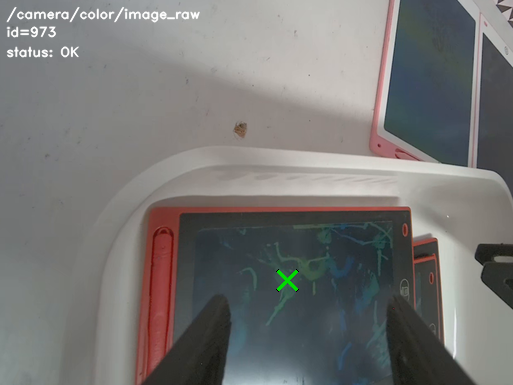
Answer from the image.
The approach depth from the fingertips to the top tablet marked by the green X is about 2.9 inches.
